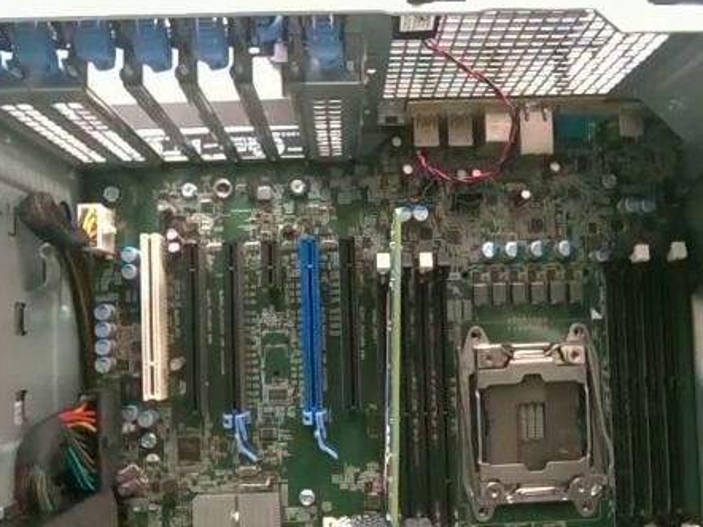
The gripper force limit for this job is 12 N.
Query: How far off is the bare square metal processor socket at (x=533, y=416) from the spot at pixel (x=196, y=75)?
Result: 23.5 centimetres
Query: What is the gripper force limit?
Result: The gripper force limit is 12 N.
Query: Compared with the spot at pixel (x=465, y=182), is the spot at pixel (x=385, y=37) farther from the camera? Return a boolean.
Result: False
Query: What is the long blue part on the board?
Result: An expansion card slot
Query: Work out how far the spot at pixel (x=296, y=370) is from the camera's viewpoint.
Result: 33.4 centimetres
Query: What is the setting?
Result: It is the inside of an open computer case with a green motherboard.
Query: From where this photo was taken, how far away is the bare square metal processor socket at (x=533, y=416)?
Result: 32.9 centimetres
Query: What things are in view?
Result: Motherboard, expansion slots, processor socket, memory slots, cables, metal vents
